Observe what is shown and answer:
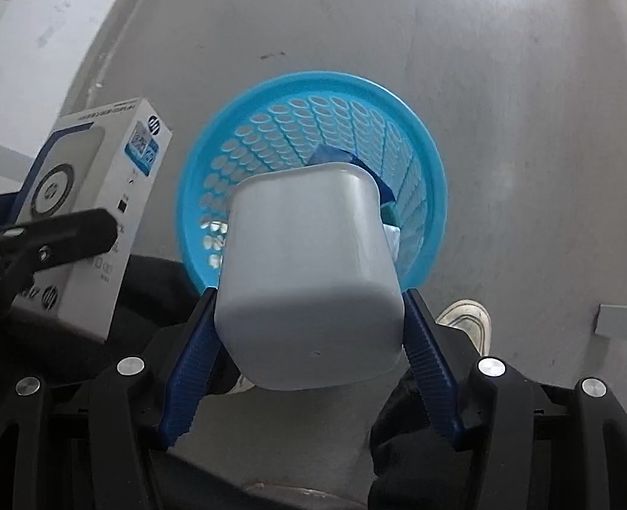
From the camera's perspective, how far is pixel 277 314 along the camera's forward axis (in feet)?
0.32

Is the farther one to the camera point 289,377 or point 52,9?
point 52,9

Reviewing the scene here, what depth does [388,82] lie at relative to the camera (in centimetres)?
56.6

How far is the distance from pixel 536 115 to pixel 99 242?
639 mm

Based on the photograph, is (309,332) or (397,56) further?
(397,56)

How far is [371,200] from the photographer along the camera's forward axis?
119 millimetres

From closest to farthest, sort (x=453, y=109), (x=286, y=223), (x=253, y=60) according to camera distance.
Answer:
(x=286, y=223) → (x=453, y=109) → (x=253, y=60)

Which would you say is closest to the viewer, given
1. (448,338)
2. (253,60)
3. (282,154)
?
(448,338)

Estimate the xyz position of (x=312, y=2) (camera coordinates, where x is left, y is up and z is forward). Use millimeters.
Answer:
(2, 493, 608)

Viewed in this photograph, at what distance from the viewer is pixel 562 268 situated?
48.8cm

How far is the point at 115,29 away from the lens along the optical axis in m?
0.68

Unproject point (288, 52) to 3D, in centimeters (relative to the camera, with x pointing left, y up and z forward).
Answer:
(4.6, 37.0, 60.8)

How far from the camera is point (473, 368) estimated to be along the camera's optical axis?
7.5cm

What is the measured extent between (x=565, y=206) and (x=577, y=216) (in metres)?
0.03

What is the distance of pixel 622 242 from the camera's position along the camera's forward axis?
46.3 cm

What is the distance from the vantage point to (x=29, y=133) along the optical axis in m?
0.58

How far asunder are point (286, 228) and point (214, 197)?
0.31 metres

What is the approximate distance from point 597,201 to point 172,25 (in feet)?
3.04

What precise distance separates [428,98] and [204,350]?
57.6 cm

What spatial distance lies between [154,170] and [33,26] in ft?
2.33

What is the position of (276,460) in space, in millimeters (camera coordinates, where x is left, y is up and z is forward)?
(60, -350, 556)

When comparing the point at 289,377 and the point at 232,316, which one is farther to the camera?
the point at 289,377

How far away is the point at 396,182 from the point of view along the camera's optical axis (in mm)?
453
